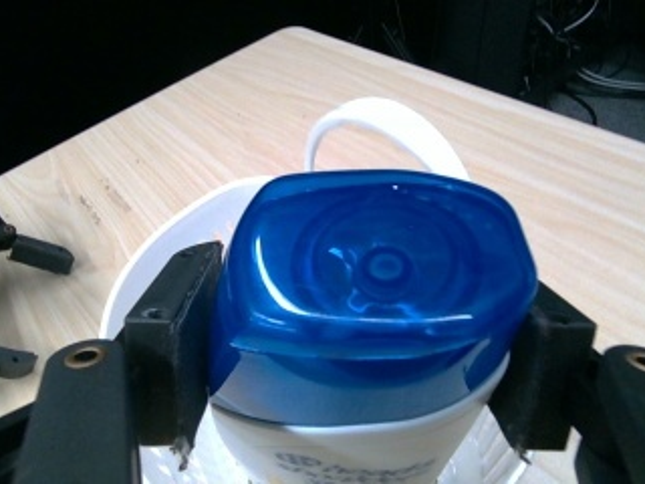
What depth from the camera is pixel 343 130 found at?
1.259 feet

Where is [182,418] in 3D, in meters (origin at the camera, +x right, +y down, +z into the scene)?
(-0.024, 0.030, 0.072)

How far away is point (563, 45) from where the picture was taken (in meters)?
1.341

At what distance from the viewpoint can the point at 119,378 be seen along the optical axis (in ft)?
0.195

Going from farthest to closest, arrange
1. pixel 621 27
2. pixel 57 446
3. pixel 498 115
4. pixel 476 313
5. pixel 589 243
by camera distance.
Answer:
pixel 621 27 > pixel 498 115 > pixel 589 243 > pixel 476 313 > pixel 57 446

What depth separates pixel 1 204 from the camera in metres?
0.384

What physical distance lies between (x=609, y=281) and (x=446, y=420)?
234mm

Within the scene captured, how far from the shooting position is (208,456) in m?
0.214

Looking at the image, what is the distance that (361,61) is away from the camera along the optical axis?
1.493 feet

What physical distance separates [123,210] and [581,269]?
0.331 metres

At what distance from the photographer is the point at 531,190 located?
1.026ft

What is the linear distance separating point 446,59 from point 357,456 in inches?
56.33

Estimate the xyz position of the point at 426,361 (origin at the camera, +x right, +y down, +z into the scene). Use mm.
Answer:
(15, 18, 66)

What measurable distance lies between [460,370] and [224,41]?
3.769 ft

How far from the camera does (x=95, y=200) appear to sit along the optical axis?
0.367 metres

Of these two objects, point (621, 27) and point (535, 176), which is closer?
point (535, 176)

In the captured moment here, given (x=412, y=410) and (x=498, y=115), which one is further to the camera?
(x=498, y=115)

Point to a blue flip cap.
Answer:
(377, 267)
